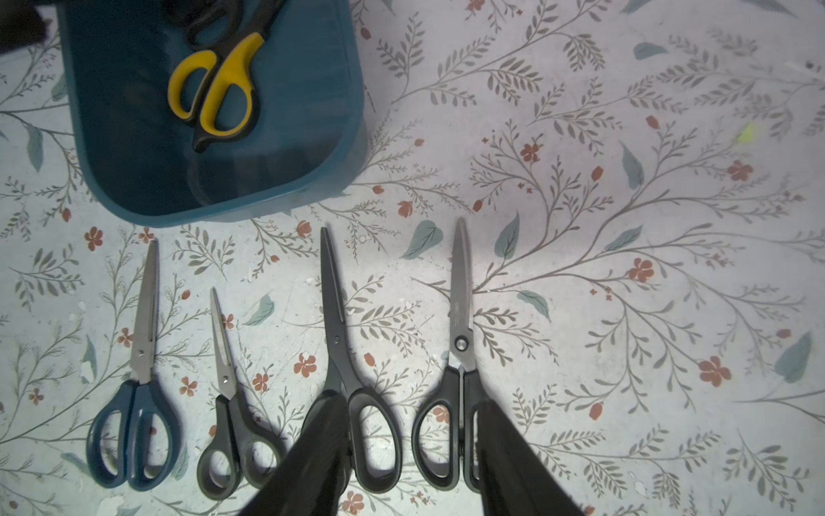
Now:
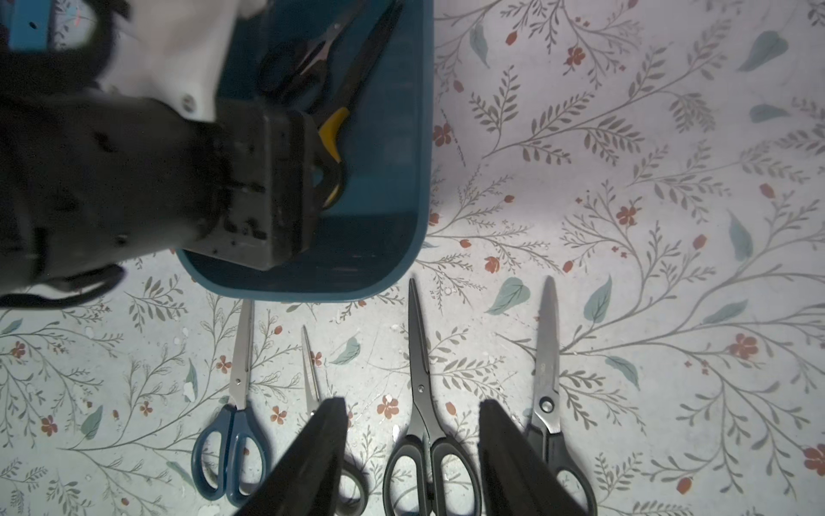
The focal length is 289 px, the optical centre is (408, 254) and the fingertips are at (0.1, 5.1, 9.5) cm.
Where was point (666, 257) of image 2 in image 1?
[568, 190]
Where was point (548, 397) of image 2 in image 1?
[462, 336]
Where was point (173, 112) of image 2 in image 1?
out of view
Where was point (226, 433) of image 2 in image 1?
[126, 411]
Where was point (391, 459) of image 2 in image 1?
[307, 418]
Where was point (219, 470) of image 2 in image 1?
[119, 453]
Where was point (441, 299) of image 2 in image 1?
[355, 247]
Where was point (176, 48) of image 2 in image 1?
out of view
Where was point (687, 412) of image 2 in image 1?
[595, 339]
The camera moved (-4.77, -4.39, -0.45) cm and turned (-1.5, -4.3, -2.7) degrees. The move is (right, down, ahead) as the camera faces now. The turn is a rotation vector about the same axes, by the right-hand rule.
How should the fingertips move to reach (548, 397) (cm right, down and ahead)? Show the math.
In image 1: (462, 336)
Lens distortion: small
Without the rotation = (462, 336) rotated by (1.5, 4.3, 2.7) degrees = (481, 332)
Parallax in x = 481 − 548 = -67 px
Pixels from centre = 481 − 408 = 73 px
Depth = (focal length × move right − pixels from centre × move ahead) ÷ parallax = (289 × (-4.77) − 73 × (-0.45)) ÷ (-67) = (-1378.53 − (-32.85)) ÷ (-67) = -1345.68 ÷ (-67) = 20.1 cm
Right of the camera ≈ 9.8 cm
Down from the camera ≈ 9.3 cm
Offset = (right, down, depth) − fingertips = (9.8, 9.3, 20.1) − (0.1, 5.1, 9.5) = (9.7, 4.2, 10.6) cm
Between the fingers? no
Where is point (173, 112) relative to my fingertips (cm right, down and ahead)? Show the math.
In image 1: out of view, so can't triangulate
Estimated depth ≈ 11.8 cm
Right of the camera ≈ -9.6 cm
Down from the camera ≈ -5.4 cm
Offset = (right, down, depth) − fingertips = (-9.6, -5.4, 11.8) − (0.1, 5.1, 9.5) = (-9.7, -10.5, 2.3) cm
Between the fingers? no
